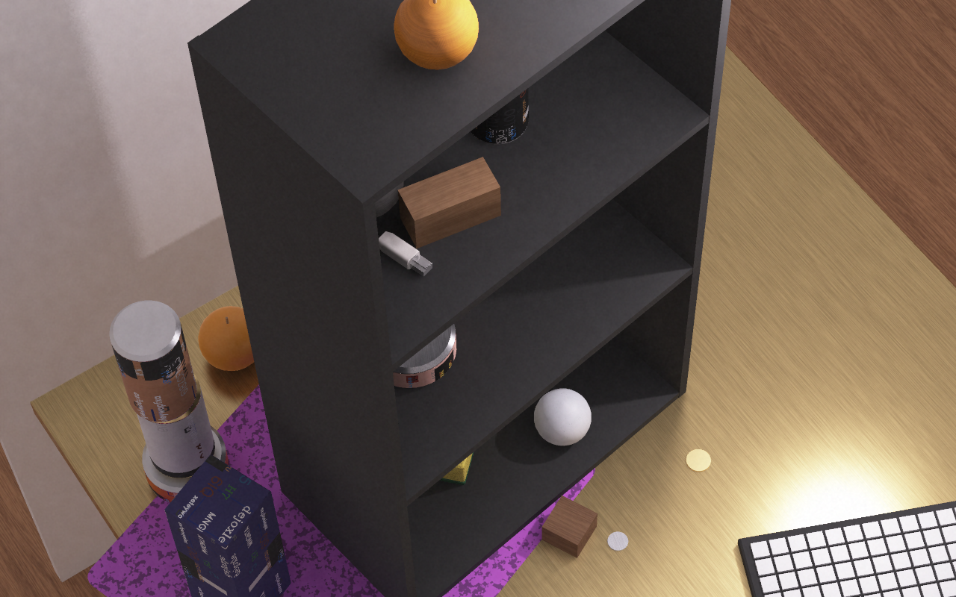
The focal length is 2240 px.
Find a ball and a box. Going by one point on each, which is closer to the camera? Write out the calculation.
Ball: at (562, 416), depth ≈ 224.2 cm
Box: at (228, 535), depth ≈ 203.0 cm
Comparison: 203.0 < 224.2
Closer to the camera: box
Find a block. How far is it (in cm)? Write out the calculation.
Pixel: (449, 202)
Opposite edges: (401, 221), (497, 183)
Span in the image = √((497 − 401)² + (221 − 183)²) = 103 px
Physical span ≈ 8.5 cm
Distance = focal length × physical span / span in the image = 2240 × 8.5 / 103 = 184.9 cm
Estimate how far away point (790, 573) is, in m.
2.199
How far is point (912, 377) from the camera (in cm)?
233.3
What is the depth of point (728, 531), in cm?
224.3
